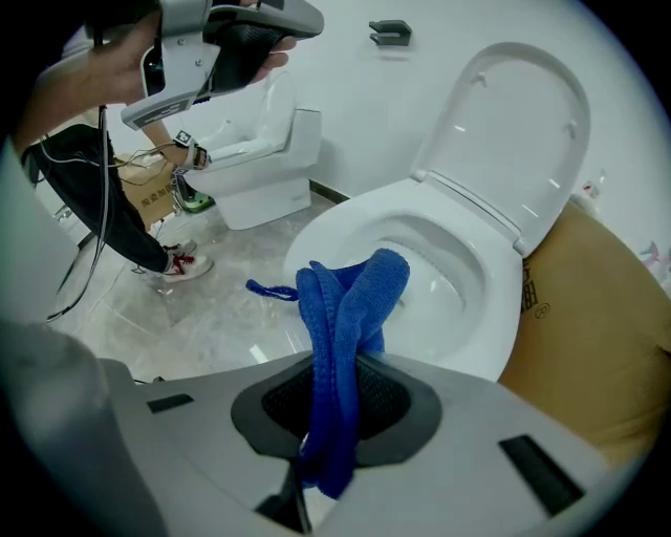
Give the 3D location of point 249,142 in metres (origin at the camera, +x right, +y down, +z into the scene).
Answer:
(-0.551, -0.779, 0.734)

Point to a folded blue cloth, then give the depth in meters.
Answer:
(343, 315), 0.098 meters

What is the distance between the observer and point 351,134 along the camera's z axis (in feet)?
2.529

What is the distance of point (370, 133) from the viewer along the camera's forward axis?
700mm

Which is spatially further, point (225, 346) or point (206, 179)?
point (206, 179)

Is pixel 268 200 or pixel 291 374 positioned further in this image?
pixel 268 200

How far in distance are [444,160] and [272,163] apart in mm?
768

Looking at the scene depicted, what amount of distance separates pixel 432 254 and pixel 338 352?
0.388 m

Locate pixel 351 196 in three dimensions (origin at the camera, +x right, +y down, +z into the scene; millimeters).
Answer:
(87, -501, 1029)

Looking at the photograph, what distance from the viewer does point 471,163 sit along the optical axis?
0.302m

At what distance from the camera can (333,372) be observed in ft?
0.278

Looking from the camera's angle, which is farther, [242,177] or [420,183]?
[242,177]

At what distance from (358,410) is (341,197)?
118.4 cm

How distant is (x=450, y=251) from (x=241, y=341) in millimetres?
706

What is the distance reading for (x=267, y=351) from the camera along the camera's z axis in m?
0.481

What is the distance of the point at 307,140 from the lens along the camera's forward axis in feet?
2.367

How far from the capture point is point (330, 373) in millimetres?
84

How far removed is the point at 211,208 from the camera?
1033mm
